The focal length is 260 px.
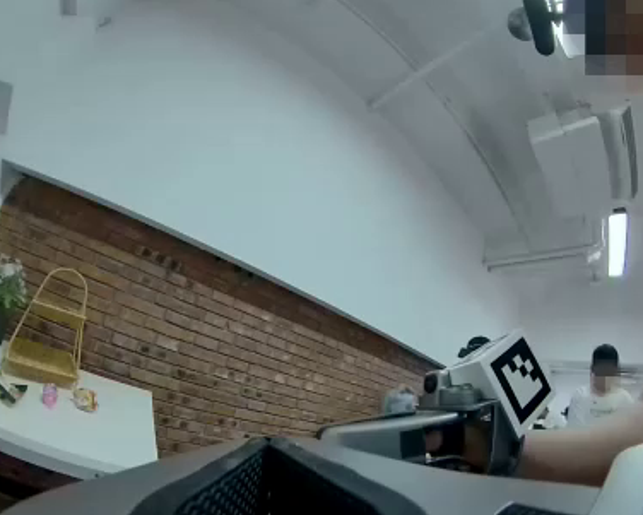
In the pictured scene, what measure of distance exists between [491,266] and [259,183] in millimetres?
2975

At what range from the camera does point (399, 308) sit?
178.7cm

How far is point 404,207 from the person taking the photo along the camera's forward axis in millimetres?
2049

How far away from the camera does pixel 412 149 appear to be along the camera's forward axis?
236.3cm

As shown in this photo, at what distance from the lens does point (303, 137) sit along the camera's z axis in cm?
153.6

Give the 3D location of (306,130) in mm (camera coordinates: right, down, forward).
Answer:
(-67, -772, 1568)

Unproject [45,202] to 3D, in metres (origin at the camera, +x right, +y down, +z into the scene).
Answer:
(-1.149, -0.316, 0.748)

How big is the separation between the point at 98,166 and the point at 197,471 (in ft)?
4.03

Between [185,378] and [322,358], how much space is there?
2.647 ft

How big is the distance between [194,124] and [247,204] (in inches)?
18.80

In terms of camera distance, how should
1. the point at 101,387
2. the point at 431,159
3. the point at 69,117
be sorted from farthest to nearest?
1. the point at 431,159
2. the point at 69,117
3. the point at 101,387

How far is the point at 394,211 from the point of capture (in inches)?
76.55

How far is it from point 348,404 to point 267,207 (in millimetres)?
1313

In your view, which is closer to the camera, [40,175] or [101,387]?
[101,387]

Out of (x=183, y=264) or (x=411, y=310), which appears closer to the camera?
(x=183, y=264)

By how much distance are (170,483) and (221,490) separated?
0.01m

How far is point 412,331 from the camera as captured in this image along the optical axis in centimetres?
185.3

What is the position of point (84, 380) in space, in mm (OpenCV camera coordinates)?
(-776, 381, 564)

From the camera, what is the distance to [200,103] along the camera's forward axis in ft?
3.83

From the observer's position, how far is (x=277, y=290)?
4.523 feet

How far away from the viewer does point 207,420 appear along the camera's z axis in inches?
38.61

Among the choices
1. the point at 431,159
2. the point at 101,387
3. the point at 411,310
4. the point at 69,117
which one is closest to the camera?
the point at 101,387

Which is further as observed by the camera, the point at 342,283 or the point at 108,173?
the point at 342,283
